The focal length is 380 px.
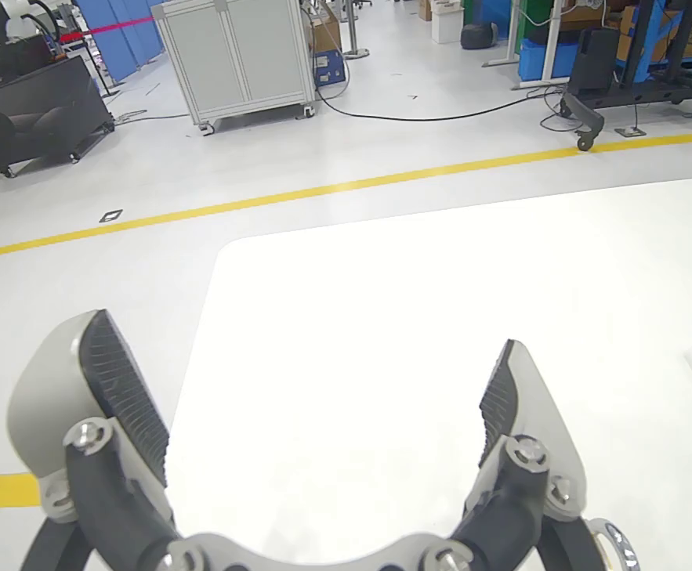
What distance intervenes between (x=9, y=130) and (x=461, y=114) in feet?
10.768

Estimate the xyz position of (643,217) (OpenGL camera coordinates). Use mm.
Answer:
(321, 73, -416)

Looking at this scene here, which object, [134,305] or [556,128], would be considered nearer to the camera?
[134,305]

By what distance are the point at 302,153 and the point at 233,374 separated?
224.6 centimetres

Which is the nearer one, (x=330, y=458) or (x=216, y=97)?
(x=330, y=458)

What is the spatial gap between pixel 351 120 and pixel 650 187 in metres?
2.461

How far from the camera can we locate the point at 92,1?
4771 mm

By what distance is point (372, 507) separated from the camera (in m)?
0.231

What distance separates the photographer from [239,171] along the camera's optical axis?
230.5 cm

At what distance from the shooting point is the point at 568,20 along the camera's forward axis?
246.1 cm

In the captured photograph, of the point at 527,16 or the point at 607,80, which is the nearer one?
the point at 607,80

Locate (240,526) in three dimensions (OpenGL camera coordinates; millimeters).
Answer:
(-70, -161, -229)

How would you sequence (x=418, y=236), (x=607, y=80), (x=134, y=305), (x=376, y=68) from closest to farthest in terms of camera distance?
(x=418, y=236), (x=134, y=305), (x=607, y=80), (x=376, y=68)

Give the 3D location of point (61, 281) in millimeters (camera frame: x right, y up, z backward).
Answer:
(-1359, 26, -1688)

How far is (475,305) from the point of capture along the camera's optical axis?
1.158 feet

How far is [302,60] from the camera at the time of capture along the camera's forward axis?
2660 mm

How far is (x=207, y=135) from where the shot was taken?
9.509 feet

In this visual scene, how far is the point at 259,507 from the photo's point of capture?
0.780ft

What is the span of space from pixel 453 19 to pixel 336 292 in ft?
14.936

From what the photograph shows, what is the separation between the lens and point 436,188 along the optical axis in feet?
6.067

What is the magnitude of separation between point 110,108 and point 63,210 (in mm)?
2473

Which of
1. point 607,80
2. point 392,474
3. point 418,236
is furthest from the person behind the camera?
point 607,80

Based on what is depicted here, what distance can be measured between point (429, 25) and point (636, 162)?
396.0 centimetres
